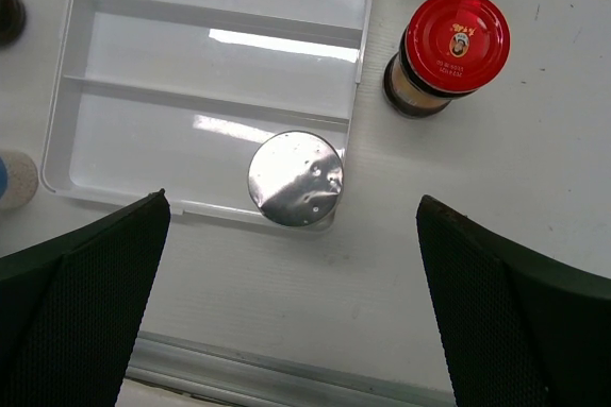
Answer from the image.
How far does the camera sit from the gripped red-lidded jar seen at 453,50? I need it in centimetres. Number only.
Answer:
26.4
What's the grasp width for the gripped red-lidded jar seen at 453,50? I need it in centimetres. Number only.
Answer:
6.0
